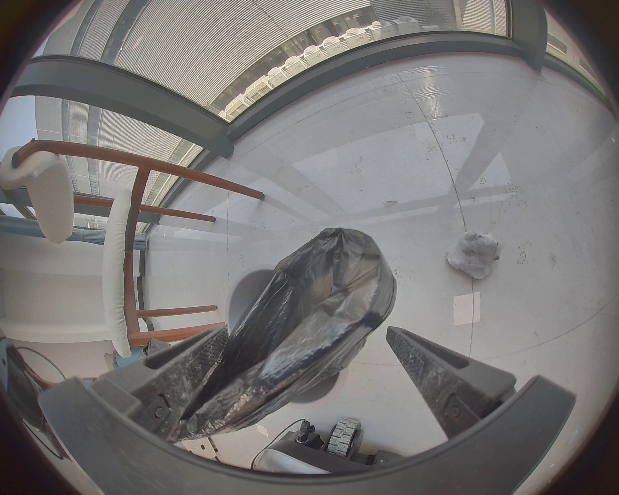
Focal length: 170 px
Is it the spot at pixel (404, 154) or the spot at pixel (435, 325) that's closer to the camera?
the spot at pixel (435, 325)
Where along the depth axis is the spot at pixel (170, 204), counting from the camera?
about 121.4 cm
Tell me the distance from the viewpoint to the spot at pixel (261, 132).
about 63.1 cm
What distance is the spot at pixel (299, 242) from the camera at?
about 49.8 cm
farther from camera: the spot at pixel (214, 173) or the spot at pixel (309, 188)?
the spot at pixel (214, 173)
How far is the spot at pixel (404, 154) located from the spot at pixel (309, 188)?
about 28.0 cm
